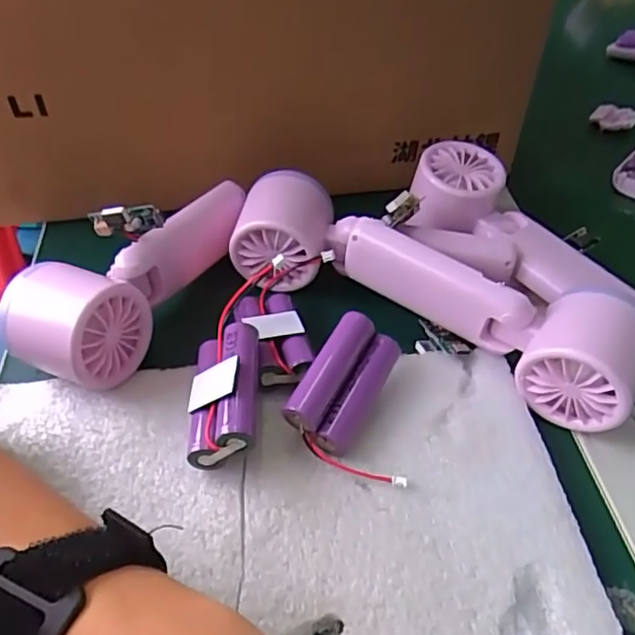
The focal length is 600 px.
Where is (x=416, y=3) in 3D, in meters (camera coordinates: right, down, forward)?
(0.063, -0.201, 0.390)

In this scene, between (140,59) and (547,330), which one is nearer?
(547,330)

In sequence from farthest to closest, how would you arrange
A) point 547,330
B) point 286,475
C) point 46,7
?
point 46,7 → point 547,330 → point 286,475

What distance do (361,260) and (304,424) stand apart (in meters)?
0.111

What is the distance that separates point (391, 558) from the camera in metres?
0.249

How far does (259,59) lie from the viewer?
420 mm

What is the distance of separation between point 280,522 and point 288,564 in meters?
0.018

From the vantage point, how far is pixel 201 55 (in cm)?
40.8

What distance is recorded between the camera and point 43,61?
0.421 m

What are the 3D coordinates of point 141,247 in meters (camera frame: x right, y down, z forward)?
(-0.097, -0.039, 0.331)

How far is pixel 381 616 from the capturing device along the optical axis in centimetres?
23.3

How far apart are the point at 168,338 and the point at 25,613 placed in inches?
8.38

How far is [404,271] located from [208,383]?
0.122m

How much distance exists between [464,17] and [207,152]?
0.788 feet

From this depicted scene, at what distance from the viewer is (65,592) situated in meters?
0.170

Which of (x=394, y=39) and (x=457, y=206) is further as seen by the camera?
(x=394, y=39)

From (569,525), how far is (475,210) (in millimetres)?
193

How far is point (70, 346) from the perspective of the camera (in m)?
0.287

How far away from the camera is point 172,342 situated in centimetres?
37.0

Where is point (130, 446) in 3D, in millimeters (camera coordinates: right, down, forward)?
(-89, 62, 282)

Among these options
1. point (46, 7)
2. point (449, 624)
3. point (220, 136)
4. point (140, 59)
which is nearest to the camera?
point (449, 624)

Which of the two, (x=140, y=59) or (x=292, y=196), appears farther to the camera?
(x=140, y=59)

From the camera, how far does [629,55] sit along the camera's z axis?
2.068 ft
